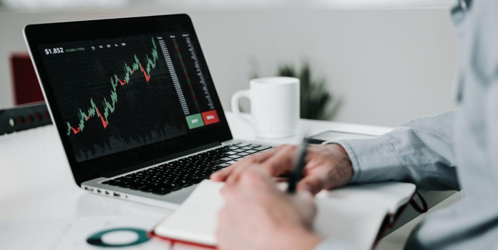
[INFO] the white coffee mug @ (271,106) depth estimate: 50.6 inches
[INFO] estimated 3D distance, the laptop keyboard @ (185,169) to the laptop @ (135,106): 5.7 inches
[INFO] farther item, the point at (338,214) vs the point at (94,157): the point at (94,157)
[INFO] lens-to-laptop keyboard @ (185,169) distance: 40.1 inches
